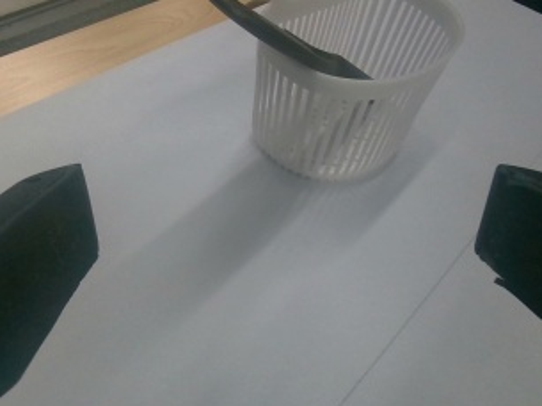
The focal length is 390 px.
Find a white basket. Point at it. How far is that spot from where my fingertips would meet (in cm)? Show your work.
Where the fingertips would meet: pixel (278, 197), depth ≈ 10.8 cm
White basket: pixel (333, 121), depth ≈ 22.4 cm
Ahead = object depth − fingertip depth = 22.4 − 10.8 = 11.6 cm
Right of the fingertips ≈ 3.7 cm
Down from the fingertips ≈ -4.9 cm
Straight-line distance = √(ahead² + right² + down²) = √(11.6² + 3.7² + (-4.9)²) = 13.1 cm
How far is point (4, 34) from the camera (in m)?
1.343
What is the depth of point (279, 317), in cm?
22.1
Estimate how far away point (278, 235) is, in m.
0.251
